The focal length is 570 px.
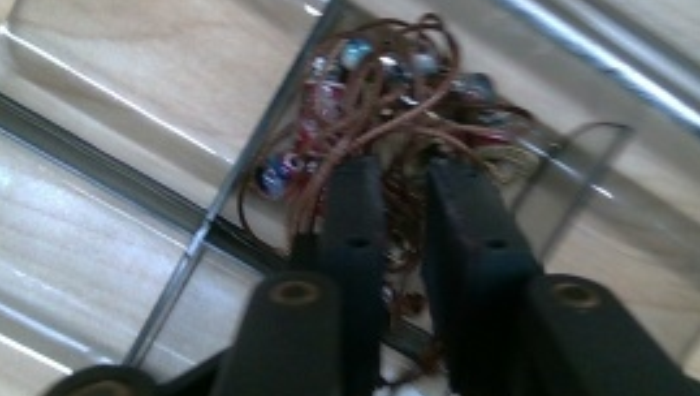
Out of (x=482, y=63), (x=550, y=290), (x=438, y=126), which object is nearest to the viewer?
(x=550, y=290)

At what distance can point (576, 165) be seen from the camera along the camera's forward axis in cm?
13.0

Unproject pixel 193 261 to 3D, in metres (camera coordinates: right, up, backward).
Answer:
(-0.037, -0.015, -0.134)

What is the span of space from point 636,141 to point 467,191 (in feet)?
0.200

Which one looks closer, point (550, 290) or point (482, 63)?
point (550, 290)

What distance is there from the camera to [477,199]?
0.090 metres

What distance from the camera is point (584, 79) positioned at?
0.126m

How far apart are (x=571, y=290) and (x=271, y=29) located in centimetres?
8.2

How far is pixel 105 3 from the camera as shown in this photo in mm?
120

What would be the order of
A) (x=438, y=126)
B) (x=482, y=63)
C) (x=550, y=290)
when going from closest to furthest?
(x=550, y=290) → (x=438, y=126) → (x=482, y=63)

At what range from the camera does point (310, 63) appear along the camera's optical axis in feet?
0.403

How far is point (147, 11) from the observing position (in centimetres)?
12.0

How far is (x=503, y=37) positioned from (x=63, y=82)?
0.097 metres

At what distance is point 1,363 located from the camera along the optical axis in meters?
0.138

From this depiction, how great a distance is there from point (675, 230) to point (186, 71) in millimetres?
120

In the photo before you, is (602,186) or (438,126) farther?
(602,186)

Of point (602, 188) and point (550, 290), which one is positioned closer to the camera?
point (550, 290)

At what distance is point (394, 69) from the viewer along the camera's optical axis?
106mm

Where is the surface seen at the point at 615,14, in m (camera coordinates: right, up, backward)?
(0.060, 0.041, -0.125)

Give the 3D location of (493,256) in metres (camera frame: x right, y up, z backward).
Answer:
(0.019, -0.008, -0.075)

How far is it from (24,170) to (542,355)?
4.59 inches

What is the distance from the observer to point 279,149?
127 millimetres
